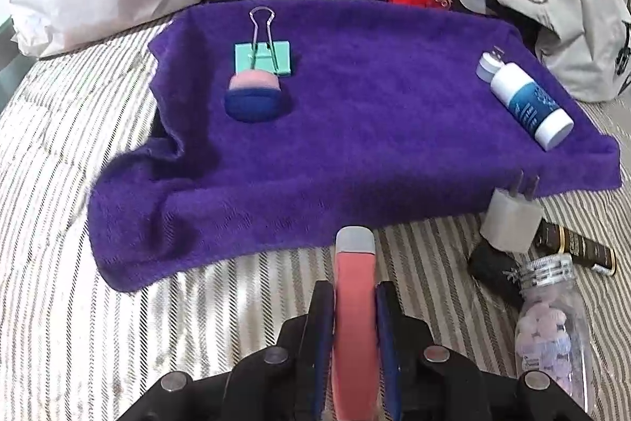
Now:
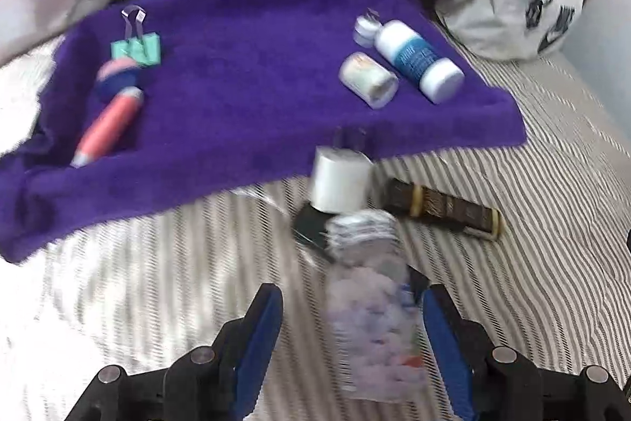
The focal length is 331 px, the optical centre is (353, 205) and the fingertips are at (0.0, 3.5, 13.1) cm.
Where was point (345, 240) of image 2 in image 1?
[544, 282]
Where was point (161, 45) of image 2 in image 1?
[290, 54]
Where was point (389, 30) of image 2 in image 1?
[507, 69]
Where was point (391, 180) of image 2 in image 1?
[541, 220]
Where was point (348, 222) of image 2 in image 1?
[542, 264]
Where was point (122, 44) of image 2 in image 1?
[248, 47]
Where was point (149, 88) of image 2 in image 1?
[285, 101]
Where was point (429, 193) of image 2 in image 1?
[569, 234]
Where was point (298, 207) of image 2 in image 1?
[472, 245]
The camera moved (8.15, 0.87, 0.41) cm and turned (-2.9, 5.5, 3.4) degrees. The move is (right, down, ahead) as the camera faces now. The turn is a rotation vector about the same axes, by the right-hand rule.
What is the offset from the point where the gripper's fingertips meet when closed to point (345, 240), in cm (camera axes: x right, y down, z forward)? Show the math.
Match in image 1: (544, 282)
Lens distortion: too large to triangulate
Estimated depth: about 13.9 cm
Right of the camera = (x - centre x) * depth / focal length = (345 - 353) * 13.9 / 331 = -0.3 cm
Down from the camera = (y - centre y) * depth / focal length = (240 - 205) * 13.9 / 331 = 1.5 cm
Offset = (right, down, depth) - fingertips = (-0.3, 1.5, 13.9) - (0.0, 3.5, 13.1) = (-0.3, -2.0, 0.8) cm
Between the fingers? maybe
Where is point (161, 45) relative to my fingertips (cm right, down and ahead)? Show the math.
Match in image 1: (290, 54)
Lens distortion: too large to triangulate
Estimated depth: about 23.0 cm
Right of the camera: about -16.9 cm
Down from the camera: about -14.1 cm
Offset = (right, down, depth) - fingertips = (-16.9, -14.1, 23.0) - (0.0, 3.5, 13.1) = (-16.9, -17.6, 9.9) cm
Between the fingers? no
